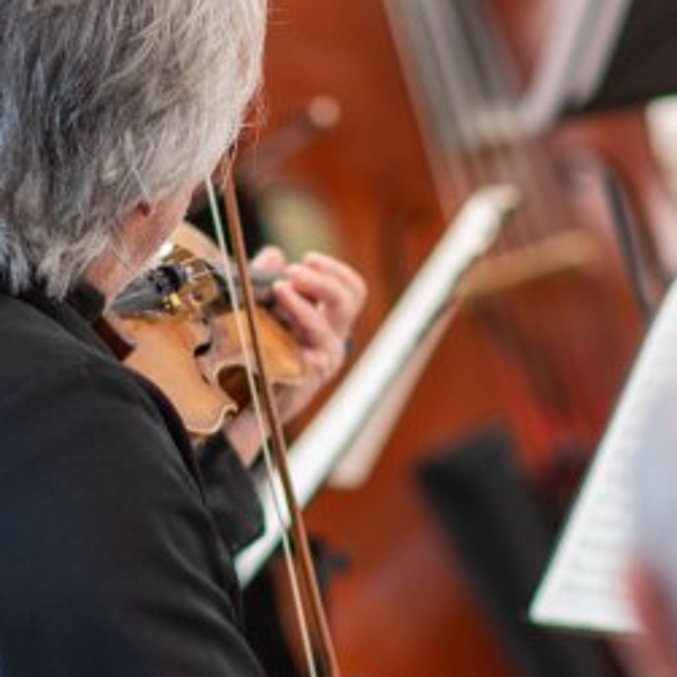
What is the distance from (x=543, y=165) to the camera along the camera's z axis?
659 cm

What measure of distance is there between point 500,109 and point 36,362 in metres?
3.67

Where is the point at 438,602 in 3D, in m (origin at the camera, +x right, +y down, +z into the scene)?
(0.12, 0.32, 6.49)

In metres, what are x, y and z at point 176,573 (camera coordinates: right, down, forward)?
(-0.09, 0.13, 3.03)

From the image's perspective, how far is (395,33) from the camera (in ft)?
22.1

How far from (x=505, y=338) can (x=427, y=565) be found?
29cm

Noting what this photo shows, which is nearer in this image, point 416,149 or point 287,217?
point 416,149

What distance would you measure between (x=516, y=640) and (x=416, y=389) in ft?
1.07

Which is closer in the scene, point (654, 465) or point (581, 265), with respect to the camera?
point (654, 465)

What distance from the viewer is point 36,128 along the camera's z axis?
3177 mm

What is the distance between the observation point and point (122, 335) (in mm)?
3566

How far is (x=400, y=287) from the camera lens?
21.5ft

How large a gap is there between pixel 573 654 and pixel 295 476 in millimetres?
2249

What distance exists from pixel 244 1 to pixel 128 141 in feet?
0.52

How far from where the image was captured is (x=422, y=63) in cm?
672

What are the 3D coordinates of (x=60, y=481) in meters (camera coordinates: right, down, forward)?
(-0.16, 0.08, 3.00)

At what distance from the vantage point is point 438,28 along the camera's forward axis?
678 centimetres

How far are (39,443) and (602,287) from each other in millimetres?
3467

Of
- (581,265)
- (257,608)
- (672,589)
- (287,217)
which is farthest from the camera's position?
(287,217)

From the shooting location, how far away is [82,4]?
3163mm

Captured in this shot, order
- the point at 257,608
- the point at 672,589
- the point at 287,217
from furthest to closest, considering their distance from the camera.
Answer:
the point at 287,217, the point at 257,608, the point at 672,589

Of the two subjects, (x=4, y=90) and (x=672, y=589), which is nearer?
(x=672, y=589)

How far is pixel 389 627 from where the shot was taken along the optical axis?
255 inches
